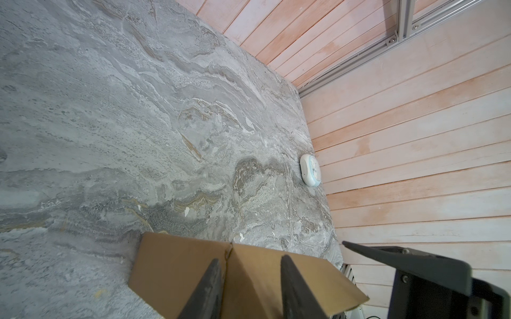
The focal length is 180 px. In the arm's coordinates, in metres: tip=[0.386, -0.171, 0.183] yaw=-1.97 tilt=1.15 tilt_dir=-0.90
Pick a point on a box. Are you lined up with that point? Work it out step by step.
Box: at (173, 260)
Spot straight below the gripper: (241, 267)
Error right in the picture ≈ -0.001 m
Error up in the picture ≈ 0.003 m
Picture right, in the arm's axes = (cos(yaw), sin(yaw)) = (cos(-1.97), sin(-1.97)) = (-0.389, -0.921)
Picture up, in the arm's axes = (-sin(yaw), cos(yaw)) = (0.921, -0.389)
Move = error right * picture right + error up * picture up = -0.001 * (-0.389, -0.921) + 0.003 * (0.921, -0.389) = (0.003, 0.000) m
Target = tip + move = (0.386, -0.171) + (0.003, 0.000) = (0.389, -0.171) m
Length of the move = sqrt(0.003^2 + 0.000^2) = 0.003 m
Lined up (within 0.02 m)? 0.003 < 0.02, so yes
